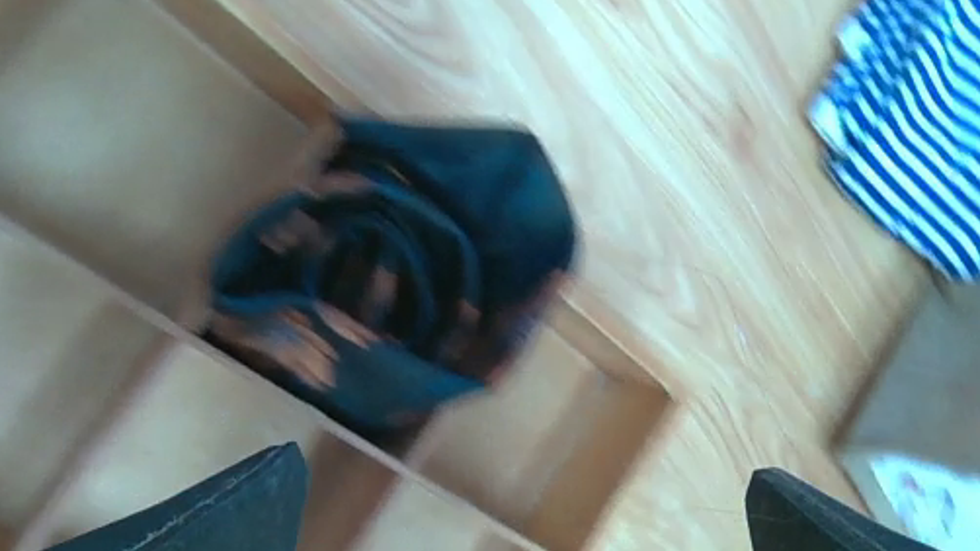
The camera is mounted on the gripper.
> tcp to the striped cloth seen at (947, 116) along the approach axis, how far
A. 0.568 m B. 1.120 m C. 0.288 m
C
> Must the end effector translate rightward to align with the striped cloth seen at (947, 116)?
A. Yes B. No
A
